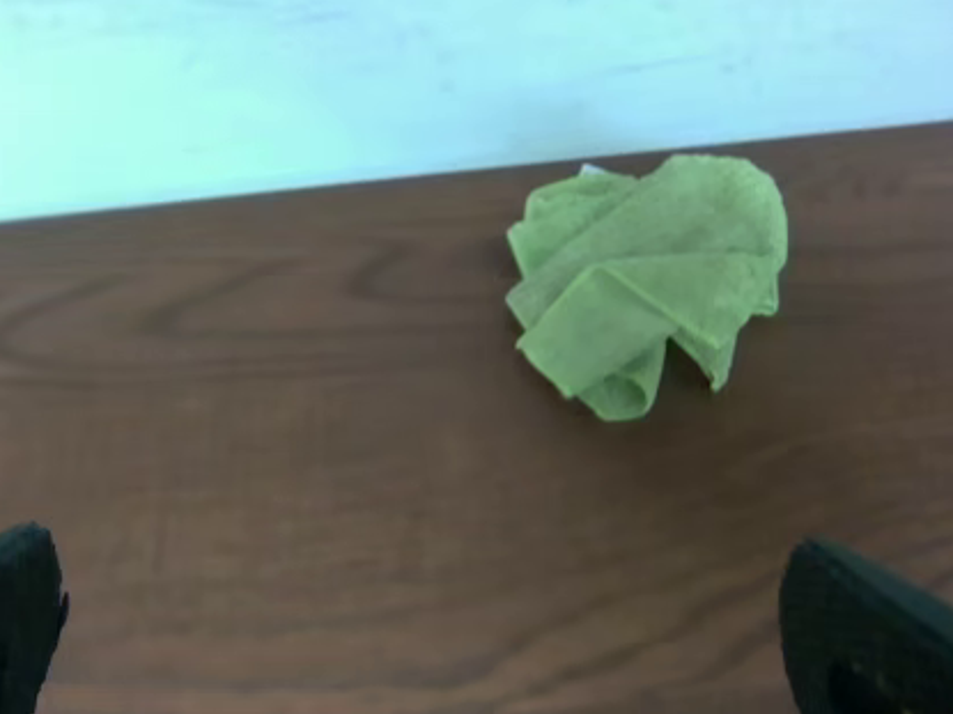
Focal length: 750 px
Tell me the along-axis distance from the gripper's tips to the green cloth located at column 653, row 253. 36.4 centimeters
side-to-side offset of the green cloth from fingertips 14.5 centimeters right
